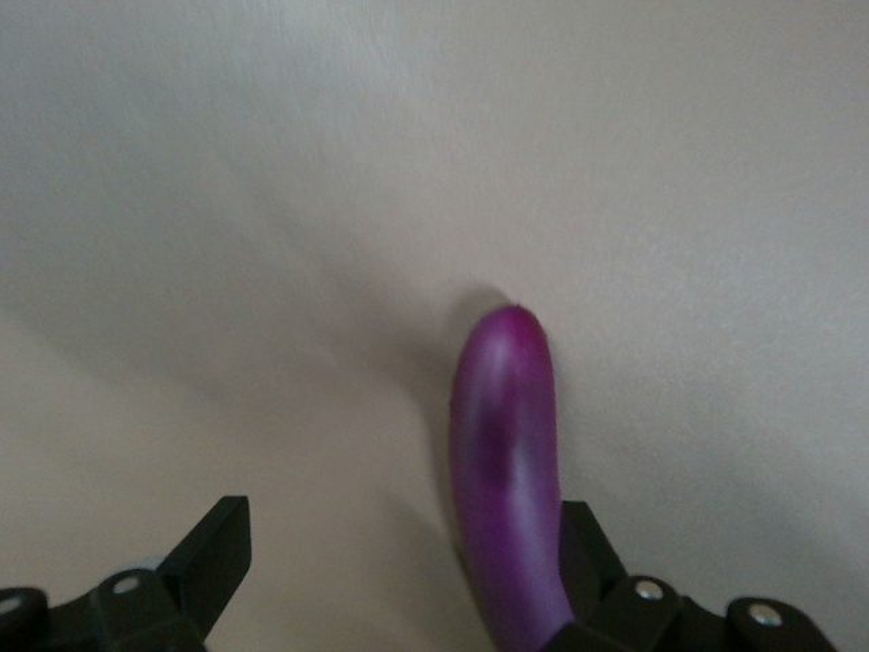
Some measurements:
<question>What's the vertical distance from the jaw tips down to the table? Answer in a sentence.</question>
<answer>The drop is 0.058 m.</answer>
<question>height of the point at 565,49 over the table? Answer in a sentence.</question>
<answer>It's 0.000 m up.</answer>
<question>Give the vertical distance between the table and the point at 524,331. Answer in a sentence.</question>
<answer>It's 0.028 m up.</answer>
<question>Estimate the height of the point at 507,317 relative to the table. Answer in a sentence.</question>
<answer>It's 0.025 m up.</answer>
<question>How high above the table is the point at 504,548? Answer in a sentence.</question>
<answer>It's 0.033 m up.</answer>
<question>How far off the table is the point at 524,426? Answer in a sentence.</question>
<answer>It's 0.034 m up.</answer>
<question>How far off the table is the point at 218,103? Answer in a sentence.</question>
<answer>Its height is 0.000 m.</answer>
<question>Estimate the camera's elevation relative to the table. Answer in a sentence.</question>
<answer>It's 0.207 m up.</answer>
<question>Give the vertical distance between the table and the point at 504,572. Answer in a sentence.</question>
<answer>It's 0.031 m up.</answer>
